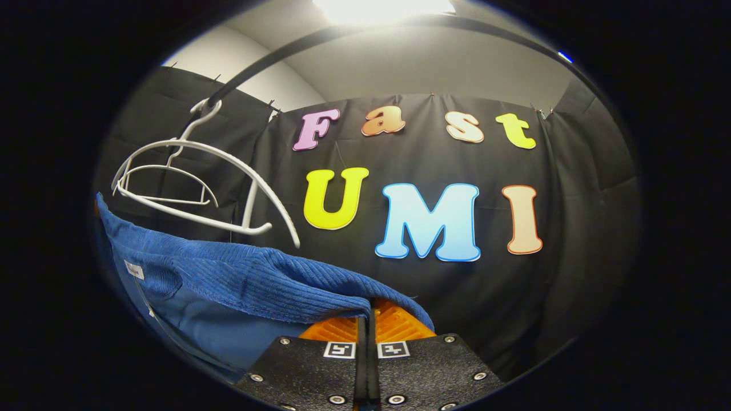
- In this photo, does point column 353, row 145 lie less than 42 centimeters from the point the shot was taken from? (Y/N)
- N
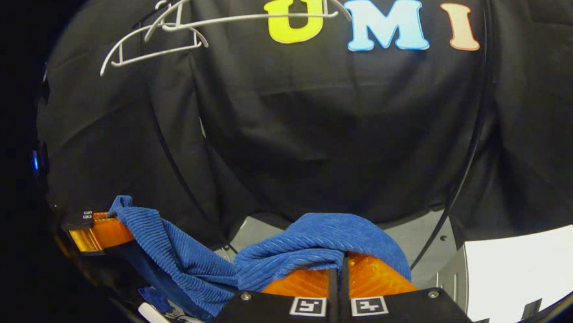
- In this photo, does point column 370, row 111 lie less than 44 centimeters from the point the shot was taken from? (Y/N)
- N
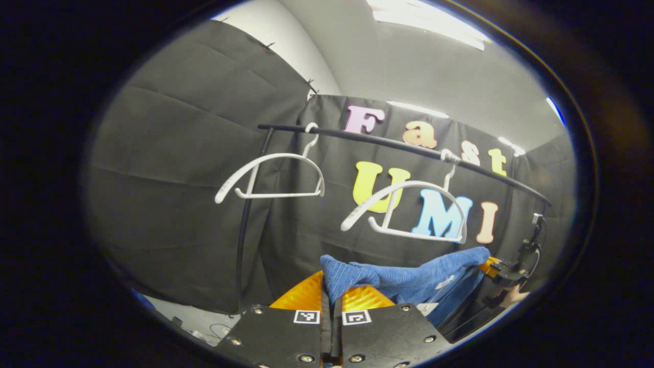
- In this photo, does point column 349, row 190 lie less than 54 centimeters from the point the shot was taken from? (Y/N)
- N
